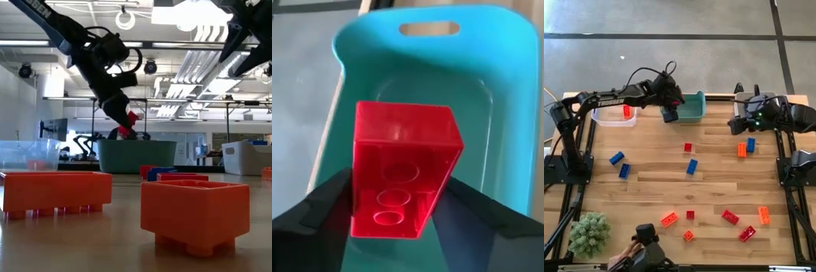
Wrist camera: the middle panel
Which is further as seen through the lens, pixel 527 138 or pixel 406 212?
pixel 527 138

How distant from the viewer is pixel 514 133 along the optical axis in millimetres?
179

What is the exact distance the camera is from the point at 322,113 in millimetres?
1228

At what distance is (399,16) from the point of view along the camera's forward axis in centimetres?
18.5

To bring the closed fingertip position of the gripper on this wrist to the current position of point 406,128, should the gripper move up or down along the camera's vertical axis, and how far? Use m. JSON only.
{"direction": "up", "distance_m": 0.022}

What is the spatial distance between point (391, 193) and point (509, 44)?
0.141m

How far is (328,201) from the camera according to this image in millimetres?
70

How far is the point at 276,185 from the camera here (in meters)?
1.168

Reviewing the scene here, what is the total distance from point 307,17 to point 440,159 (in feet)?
5.612

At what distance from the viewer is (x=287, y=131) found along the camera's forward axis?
1.245 meters

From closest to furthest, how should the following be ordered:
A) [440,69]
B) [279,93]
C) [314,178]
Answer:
[314,178] < [440,69] < [279,93]

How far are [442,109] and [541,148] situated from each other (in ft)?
0.521

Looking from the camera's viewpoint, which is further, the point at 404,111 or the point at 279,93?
the point at 279,93

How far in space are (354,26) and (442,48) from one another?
0.073m

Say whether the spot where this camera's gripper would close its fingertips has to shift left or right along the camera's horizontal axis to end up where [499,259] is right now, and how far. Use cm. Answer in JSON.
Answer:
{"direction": "right", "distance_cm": 2.8}

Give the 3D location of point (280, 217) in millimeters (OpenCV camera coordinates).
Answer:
(-34, 22, 60)

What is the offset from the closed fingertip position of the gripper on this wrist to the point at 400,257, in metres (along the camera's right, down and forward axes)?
(0.000, 0.082, 0.094)

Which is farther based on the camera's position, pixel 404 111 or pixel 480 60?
pixel 480 60

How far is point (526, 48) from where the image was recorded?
16.1cm

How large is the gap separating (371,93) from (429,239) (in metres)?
0.143

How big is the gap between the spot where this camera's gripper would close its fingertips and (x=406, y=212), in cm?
1.8

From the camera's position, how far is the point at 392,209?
94 millimetres

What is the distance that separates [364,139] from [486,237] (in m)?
0.040

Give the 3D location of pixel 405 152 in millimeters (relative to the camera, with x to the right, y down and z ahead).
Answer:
(-1, 5, 72)

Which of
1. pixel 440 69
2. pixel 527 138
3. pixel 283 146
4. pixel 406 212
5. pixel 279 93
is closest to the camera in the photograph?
pixel 406 212

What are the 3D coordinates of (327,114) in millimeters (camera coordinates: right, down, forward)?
(-417, -112, 1221)

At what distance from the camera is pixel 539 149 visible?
21.0 centimetres
